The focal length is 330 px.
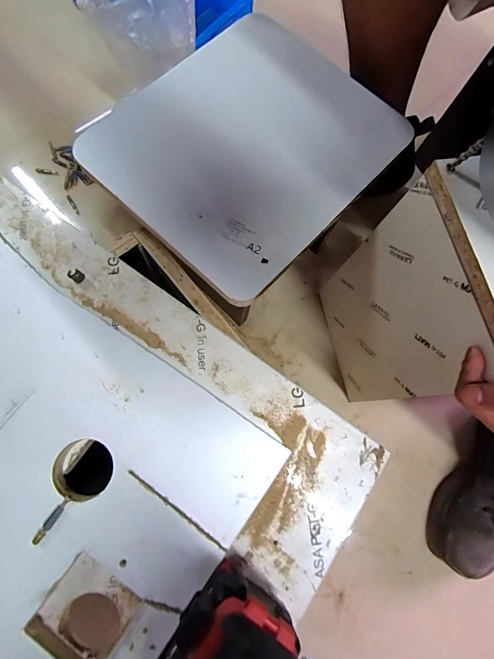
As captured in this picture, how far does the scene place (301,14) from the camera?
97.8 centimetres

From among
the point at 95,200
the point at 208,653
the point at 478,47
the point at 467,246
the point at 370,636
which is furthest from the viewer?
the point at 478,47

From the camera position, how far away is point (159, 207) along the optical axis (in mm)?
340

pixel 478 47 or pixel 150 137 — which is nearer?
pixel 150 137

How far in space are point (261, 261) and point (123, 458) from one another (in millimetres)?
223

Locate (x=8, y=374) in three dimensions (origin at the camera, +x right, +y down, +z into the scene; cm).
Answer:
(-21.5, 4.0, 29.5)

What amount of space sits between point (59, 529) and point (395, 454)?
46.9 centimetres

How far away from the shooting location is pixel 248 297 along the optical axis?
325 mm

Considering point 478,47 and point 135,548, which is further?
point 478,47

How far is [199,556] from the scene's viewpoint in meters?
0.275

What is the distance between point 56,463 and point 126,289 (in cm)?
17.1

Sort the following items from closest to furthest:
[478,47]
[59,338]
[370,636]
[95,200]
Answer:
1. [59,338]
2. [370,636]
3. [95,200]
4. [478,47]

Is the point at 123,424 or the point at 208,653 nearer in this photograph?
the point at 208,653

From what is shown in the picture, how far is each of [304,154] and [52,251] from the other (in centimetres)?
29.4

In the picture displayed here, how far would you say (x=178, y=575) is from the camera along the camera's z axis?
0.888 ft

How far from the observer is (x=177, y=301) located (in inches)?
13.52

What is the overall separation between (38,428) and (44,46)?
2.557 ft

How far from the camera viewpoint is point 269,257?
1.091 ft

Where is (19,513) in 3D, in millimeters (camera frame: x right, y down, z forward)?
(-186, 150, 268)

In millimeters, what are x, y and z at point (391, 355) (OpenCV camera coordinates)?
(178, 32, 404)

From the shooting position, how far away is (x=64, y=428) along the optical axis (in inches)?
11.37

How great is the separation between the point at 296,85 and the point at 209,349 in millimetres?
331

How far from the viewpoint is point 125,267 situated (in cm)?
34.8
